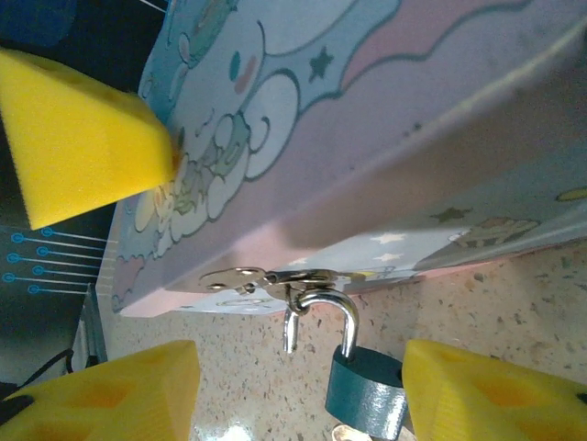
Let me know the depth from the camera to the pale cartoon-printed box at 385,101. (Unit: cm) Looks like 4.3 cm.
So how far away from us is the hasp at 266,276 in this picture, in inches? About 3.5 in from the camera.
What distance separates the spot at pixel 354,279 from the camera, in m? I'd estimate 0.107 m.
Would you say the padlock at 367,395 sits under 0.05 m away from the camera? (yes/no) no
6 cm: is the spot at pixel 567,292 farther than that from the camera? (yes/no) yes
